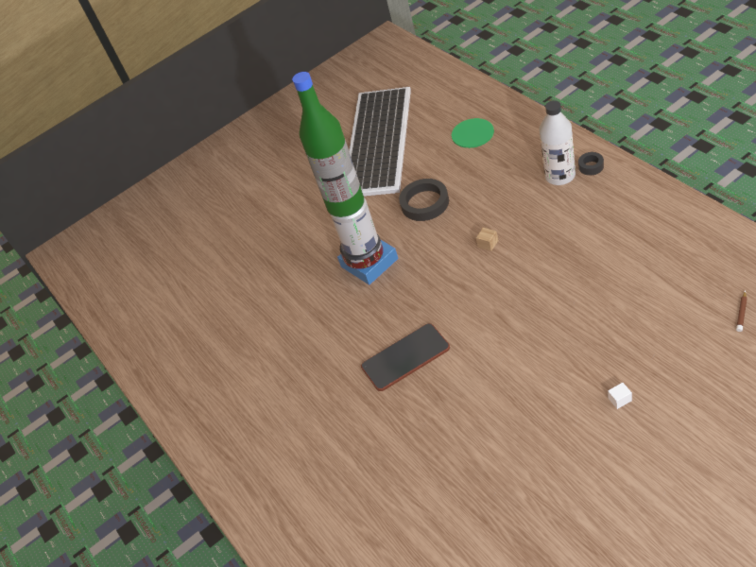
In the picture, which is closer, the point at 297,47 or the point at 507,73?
the point at 297,47

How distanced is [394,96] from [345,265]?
1.777 ft

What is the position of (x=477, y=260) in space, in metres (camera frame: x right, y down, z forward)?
(0.200, -0.047, 1.818)

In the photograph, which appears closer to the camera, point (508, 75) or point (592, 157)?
point (592, 157)

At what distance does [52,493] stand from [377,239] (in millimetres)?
1484

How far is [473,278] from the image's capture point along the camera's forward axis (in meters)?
1.79

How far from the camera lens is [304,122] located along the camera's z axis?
5.180 ft

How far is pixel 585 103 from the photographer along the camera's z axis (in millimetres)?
3275

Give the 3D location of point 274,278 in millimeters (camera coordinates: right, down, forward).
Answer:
(-219, -11, 1913)

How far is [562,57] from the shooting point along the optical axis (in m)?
3.48

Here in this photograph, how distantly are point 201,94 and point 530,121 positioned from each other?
0.80m

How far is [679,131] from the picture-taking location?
3.08 metres

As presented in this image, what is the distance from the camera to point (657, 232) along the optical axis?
1760 millimetres

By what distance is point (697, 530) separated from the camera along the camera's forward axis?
4.492ft

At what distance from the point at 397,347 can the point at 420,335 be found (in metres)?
0.05

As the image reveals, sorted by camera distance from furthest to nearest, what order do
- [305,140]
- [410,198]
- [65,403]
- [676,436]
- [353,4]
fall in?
[65,403] > [353,4] > [410,198] > [305,140] > [676,436]

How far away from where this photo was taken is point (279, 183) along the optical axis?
82.98 inches
